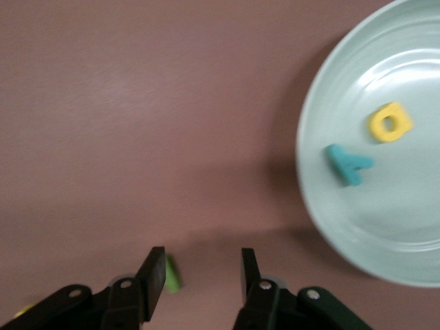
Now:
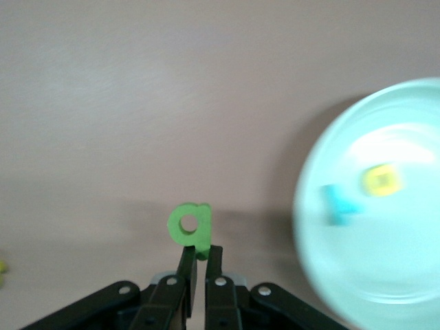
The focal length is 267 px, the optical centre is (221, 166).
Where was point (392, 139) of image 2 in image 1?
[392, 73]
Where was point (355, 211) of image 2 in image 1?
[367, 165]
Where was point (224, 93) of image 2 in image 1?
[192, 79]
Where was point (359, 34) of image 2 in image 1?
out of view
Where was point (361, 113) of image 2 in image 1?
[347, 55]
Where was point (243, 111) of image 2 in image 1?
[217, 92]
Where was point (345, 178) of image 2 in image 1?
[348, 131]
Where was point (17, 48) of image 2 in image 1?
out of view
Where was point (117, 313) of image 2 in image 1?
on the gripper
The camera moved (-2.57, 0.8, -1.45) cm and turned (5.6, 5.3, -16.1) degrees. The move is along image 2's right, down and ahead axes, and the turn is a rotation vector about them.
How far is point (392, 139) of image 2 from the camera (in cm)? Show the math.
Match in image 1: (392, 73)
Lens distortion: small
With the camera's turn undone = (392, 73) rotated by (-5.6, -5.3, 16.1) degrees = (370, 149)
Disparity in x = 370 - 392 = -22 px
Pixels from centre = 370 - 221 = 149 px
Depth = (focal length · move right - pixels from centre · move ahead) / disparity = (267 · (-2.57) - 149 · (-1.45)) / (-22) = (-686.19 - (-216.05)) / (-22) = -470.14 / (-22) = 21.4 cm
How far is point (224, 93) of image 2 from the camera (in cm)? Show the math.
Match in image 1: (192, 79)
Lens distortion: small
With the camera's turn undone = (192, 79) rotated by (-5.6, -5.3, 16.1) degrees = (190, 98)
Disparity in x = 190 - 224 = -34 px
Pixels from centre = 190 - 221 = -31 px
Depth = (focal length · move right - pixels from centre · move ahead) / disparity = (267 · (-2.57) - (-31) · (-1.45)) / (-34) = (-686.19 - 44.95) / (-34) = -731.14 / (-34) = 21.5 cm
